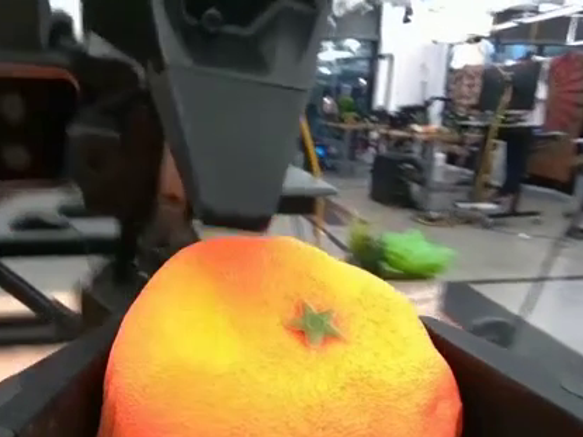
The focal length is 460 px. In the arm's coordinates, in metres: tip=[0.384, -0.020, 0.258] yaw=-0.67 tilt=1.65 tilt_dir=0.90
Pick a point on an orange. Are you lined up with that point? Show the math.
Orange: pixel (280, 408)
Spot straight below the gripper: (277, 332)
Offset right in the picture ≈ -0.004 m
Offset up in the picture ≈ -0.040 m
Picture right, in the arm's axes = (cos(yaw), sin(yaw)) = (cos(-0.67), sin(-0.67)) = (0.784, -0.621)
Picture up, in the arm's axes = (-sin(yaw), cos(yaw)) = (0.621, 0.784)
Move = offset right * picture right + offset up * picture up = -0.004 * (0.784, -0.621) + (-0.040) * (0.621, 0.784) = (-0.028, -0.029) m
New position = tip + move = (0.384, -0.020) + (-0.028, -0.029) = (0.356, -0.049) m
Length of the move = sqrt((-0.028)^2 + (-0.029)^2) = 0.040 m
Lined up (within 0.02 m)? 0.040 >= 0.02, so no
